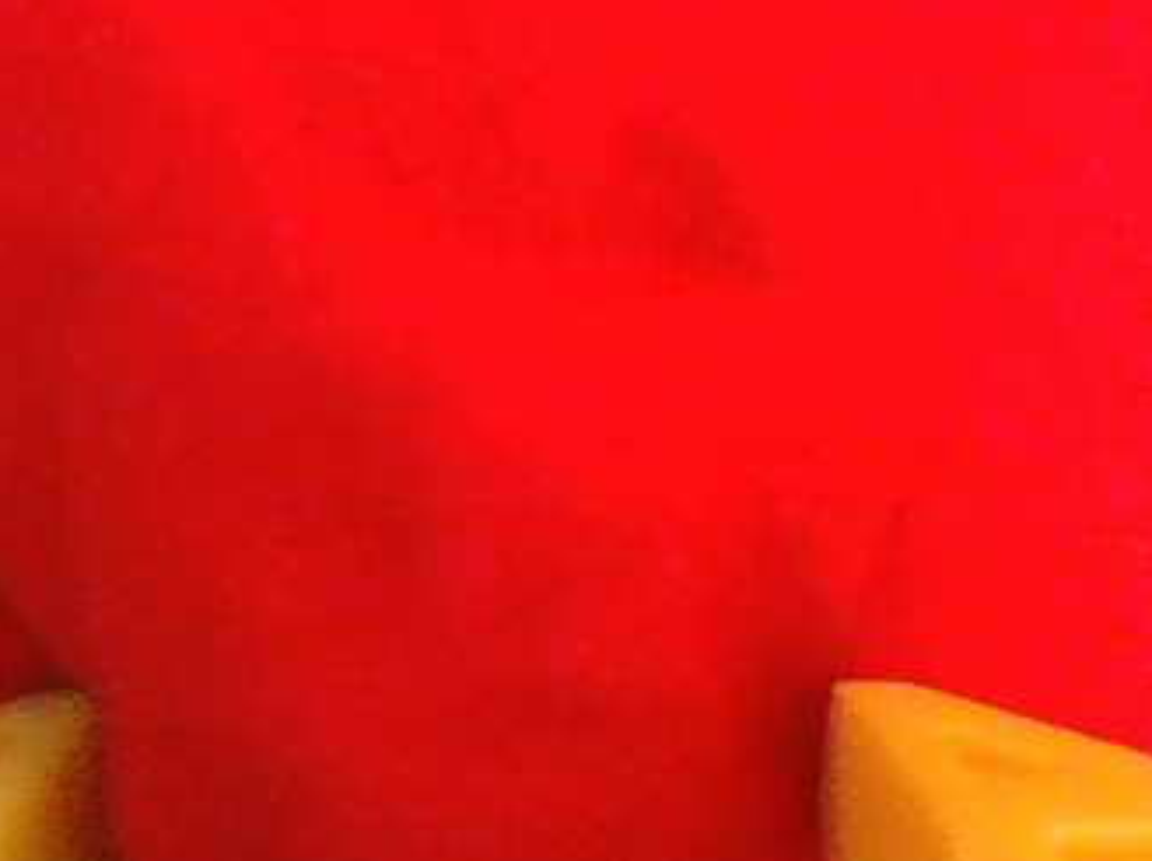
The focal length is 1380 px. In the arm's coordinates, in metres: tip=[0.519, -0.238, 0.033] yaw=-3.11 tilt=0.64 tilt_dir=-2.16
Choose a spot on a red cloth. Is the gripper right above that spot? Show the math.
Red cloth: at (660, 68)
Going straight down, the gripper lands at: (474, 760)
Error right in the picture ~ 0.014 m
Error up in the picture ~ 0.049 m
Picture right, in the arm's axes = (cos(yaw), sin(yaw)) = (cos(-3.11), sin(-3.11)) = (-1.000, -0.032)
Picture up, in the arm's axes = (-sin(yaw), cos(yaw)) = (0.032, -1.000)
Move = error right * picture right + error up * picture up = 0.014 * (-1.000, -0.032) + 0.049 * (0.032, -1.000) = (-0.012, -0.049) m
Goal = tip + move = (0.519, -0.238) + (-0.012, -0.049) = (0.507, -0.287) m
Distance to move = sqrt((-0.012)**2 + (-0.049)**2) = 0.050 m
Lined up (within 0.02 m)? 0.050 >= 0.02, so no
